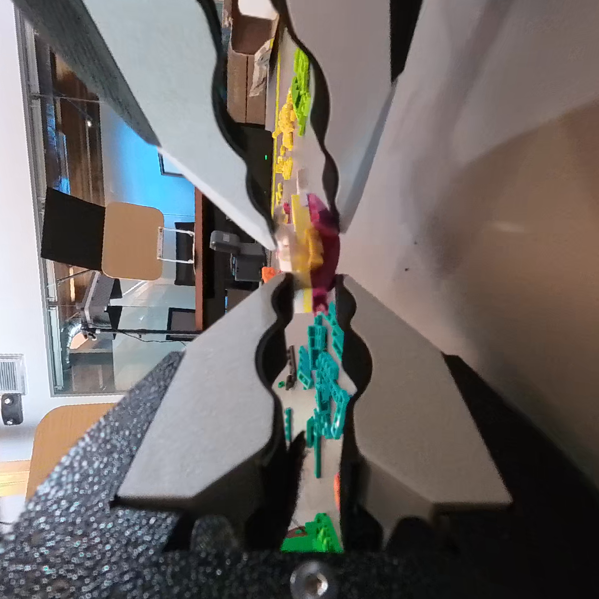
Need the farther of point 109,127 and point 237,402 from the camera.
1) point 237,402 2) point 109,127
2)
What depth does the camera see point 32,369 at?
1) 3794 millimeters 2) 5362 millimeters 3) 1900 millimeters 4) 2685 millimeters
1)
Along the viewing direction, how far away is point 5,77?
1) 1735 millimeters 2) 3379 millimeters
2)
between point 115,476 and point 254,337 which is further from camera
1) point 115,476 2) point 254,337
2)
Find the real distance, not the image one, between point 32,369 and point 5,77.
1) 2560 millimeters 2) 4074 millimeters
1)
